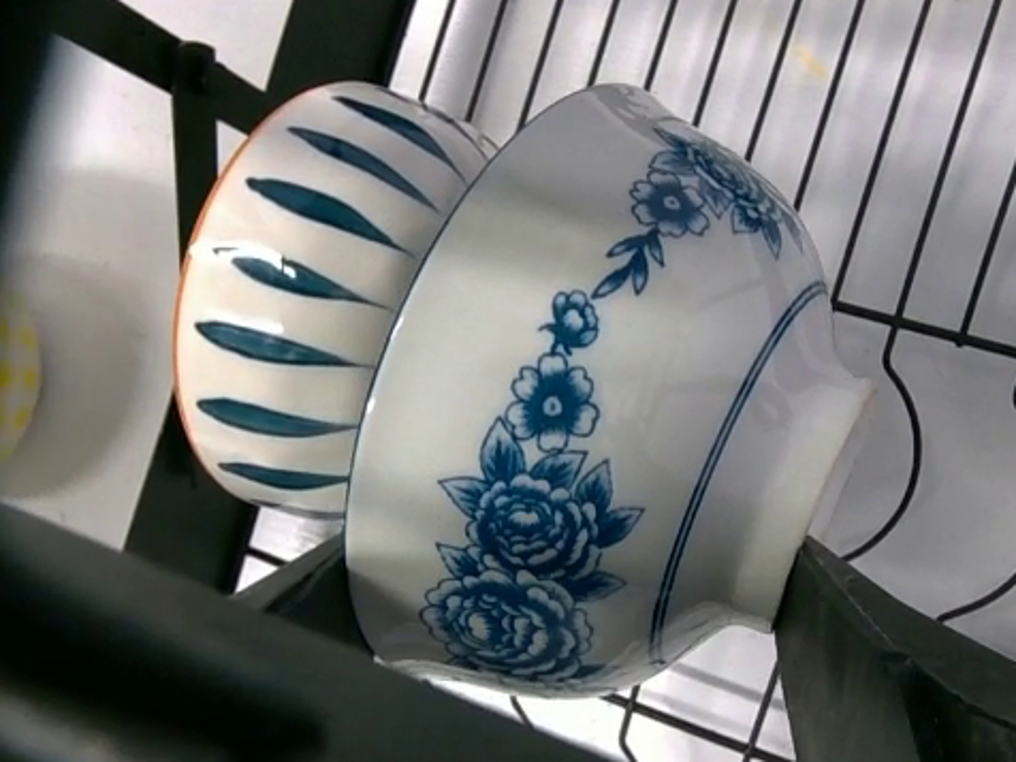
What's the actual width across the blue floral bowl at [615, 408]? 6.7 cm
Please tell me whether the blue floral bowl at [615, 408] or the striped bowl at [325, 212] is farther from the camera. The striped bowl
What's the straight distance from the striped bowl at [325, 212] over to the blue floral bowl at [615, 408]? 9.4 cm
